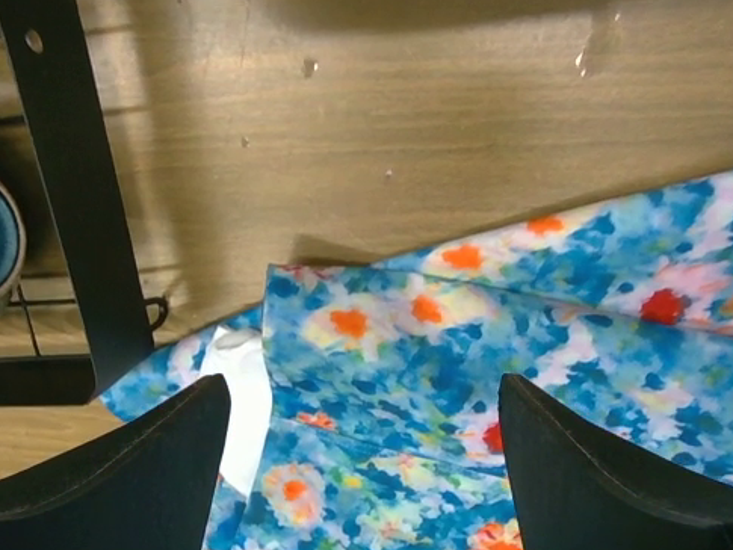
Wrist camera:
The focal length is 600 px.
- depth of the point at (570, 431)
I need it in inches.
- 3.9 in.
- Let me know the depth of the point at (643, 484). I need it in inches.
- 3.0 in.
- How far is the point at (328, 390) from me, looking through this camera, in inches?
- 11.5 in.
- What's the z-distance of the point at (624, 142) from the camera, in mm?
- 255 mm.
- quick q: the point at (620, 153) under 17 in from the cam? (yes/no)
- Yes.
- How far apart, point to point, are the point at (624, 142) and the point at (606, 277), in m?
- 0.059 m.
